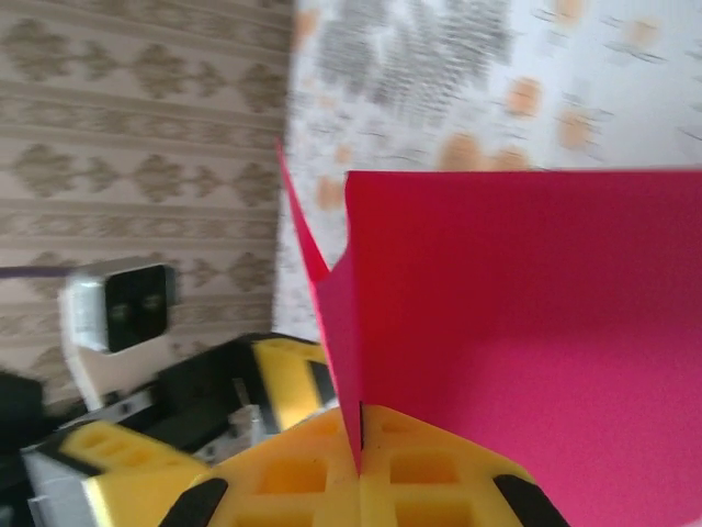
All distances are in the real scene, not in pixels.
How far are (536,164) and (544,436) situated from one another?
12.7cm

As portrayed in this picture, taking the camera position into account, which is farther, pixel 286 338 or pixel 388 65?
pixel 388 65

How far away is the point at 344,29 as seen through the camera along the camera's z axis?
407 mm

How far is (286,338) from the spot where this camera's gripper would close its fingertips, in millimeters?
189

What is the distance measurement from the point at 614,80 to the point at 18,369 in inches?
29.22

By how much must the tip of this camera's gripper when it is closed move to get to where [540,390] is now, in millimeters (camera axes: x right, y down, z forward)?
(67, 11, 63)

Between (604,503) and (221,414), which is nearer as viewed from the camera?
(604,503)

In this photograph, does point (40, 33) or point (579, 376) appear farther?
point (40, 33)

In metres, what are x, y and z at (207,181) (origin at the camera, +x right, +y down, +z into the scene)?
(-0.217, -0.121, 0.634)

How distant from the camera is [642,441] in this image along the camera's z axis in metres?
0.144

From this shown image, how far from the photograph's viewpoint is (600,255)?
0.156m

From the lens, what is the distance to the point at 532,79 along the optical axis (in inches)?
8.35

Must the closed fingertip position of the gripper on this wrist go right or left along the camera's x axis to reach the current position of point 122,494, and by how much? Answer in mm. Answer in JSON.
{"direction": "left", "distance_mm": 79}

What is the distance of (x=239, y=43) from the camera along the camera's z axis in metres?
0.599

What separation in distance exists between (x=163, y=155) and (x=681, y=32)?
59.4cm

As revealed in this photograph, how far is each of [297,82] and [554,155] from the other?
408 mm

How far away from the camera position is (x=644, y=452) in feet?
0.472

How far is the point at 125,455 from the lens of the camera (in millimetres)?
157

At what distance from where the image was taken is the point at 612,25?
17.5cm

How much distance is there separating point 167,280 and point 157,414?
75mm

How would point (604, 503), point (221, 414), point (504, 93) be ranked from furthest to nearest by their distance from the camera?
point (221, 414), point (504, 93), point (604, 503)

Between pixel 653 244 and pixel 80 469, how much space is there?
0.217 meters

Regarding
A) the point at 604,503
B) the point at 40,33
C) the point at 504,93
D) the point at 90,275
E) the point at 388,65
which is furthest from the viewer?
the point at 40,33

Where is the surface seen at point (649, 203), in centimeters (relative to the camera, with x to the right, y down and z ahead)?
(10.7, -2.2, 15.4)

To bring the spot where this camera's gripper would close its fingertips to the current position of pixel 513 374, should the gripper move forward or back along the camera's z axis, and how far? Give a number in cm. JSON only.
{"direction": "forward", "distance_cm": 6.6}

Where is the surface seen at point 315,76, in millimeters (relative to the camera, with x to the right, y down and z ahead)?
(-44, -209, 477)

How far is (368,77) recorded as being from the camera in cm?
36.7
